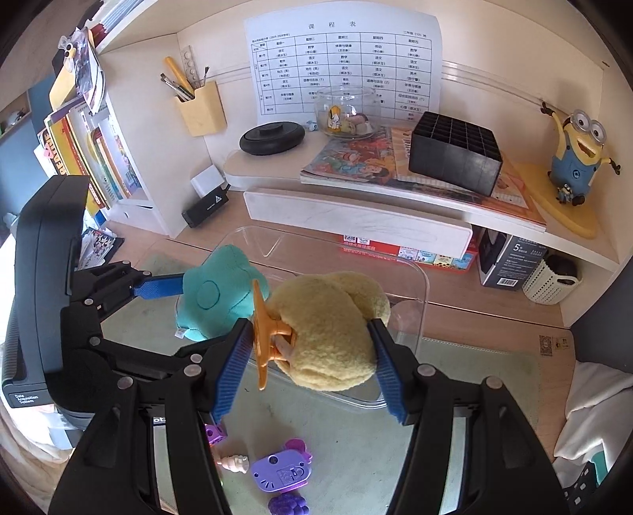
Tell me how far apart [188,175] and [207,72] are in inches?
8.66

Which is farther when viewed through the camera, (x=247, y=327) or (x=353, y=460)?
(x=353, y=460)

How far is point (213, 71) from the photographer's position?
1.055ft

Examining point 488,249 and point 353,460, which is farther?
point 488,249

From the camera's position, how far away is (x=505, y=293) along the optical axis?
11.31 inches

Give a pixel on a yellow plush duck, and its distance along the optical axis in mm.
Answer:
[328, 333], 94 mm

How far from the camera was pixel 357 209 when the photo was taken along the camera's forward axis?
0.21 m

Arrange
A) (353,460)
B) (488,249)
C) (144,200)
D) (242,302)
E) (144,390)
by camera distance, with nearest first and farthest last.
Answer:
(144,390) → (242,302) → (353,460) → (488,249) → (144,200)

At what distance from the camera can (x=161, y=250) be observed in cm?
43.1

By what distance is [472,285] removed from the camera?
1.011 feet

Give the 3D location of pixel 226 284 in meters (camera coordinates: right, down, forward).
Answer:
(-0.059, 0.018, 0.162)

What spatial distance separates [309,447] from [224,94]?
1.798 ft

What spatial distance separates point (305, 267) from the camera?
0.37 meters

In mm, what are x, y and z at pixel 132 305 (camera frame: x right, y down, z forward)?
(-316, 85, 341)

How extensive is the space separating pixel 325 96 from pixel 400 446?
0.41 m

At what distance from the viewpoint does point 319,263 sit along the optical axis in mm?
368

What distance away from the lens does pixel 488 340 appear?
24.7cm

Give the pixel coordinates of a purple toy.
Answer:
(281, 472)

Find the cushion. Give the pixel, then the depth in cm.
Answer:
[214,295], 16.2 cm

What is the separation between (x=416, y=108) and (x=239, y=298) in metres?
0.33
